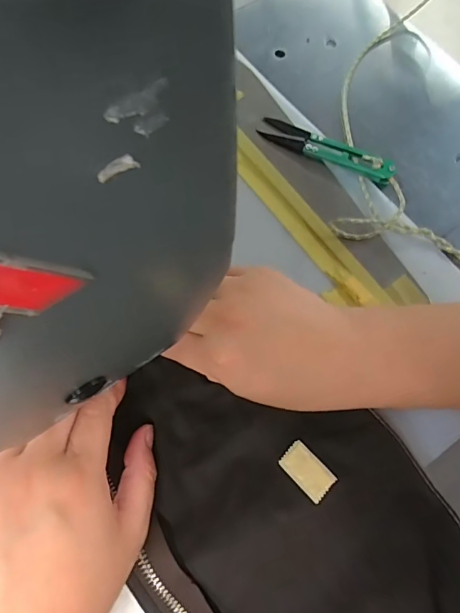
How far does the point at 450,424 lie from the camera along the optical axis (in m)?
0.26

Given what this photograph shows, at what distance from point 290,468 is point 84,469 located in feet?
0.37

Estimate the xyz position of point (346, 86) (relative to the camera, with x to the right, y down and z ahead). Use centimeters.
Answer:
(9.7, -18.3, 36.5)

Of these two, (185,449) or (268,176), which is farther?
(268,176)

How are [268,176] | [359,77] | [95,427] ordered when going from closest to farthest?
[95,427] < [268,176] < [359,77]

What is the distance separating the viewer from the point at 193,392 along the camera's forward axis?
0.26m

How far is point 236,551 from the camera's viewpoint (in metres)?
0.23

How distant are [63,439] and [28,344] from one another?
0.05 metres

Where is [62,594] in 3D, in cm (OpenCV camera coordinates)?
(-7.1, 12.1, 18.4)

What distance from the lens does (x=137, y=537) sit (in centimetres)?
21.8

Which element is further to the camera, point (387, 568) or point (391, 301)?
point (391, 301)

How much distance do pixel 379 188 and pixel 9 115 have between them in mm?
248

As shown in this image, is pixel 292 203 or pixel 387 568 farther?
pixel 292 203

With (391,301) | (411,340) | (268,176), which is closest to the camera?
(411,340)

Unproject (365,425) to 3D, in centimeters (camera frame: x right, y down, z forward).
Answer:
(7.9, 7.0, 25.6)

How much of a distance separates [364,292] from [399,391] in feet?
0.27

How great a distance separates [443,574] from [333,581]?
0.189 feet

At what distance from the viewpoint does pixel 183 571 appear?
227mm

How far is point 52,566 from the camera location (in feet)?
0.61

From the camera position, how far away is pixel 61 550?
7.43 inches

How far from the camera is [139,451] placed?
242 millimetres

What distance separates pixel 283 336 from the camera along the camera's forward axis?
22.6 centimetres

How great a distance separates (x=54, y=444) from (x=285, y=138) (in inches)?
10.55
